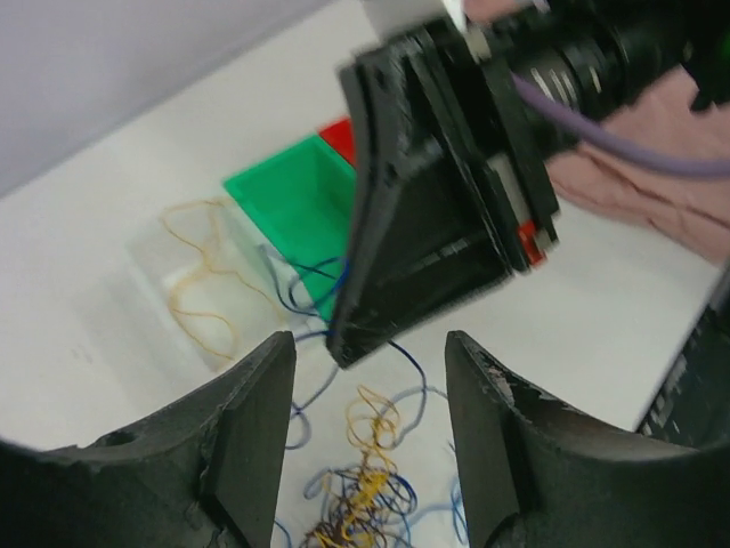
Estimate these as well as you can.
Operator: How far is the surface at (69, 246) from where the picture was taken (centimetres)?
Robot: 55.5 centimeters
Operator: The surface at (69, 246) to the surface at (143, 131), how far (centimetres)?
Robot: 18.7 centimeters
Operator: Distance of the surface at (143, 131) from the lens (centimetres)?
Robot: 65.2 centimeters
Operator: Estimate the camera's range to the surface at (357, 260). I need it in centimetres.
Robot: 20.0 centimeters
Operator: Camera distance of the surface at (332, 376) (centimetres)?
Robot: 48.4 centimeters
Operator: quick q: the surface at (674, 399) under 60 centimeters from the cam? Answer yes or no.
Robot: Yes
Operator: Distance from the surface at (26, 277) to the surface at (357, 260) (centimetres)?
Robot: 49.1 centimeters
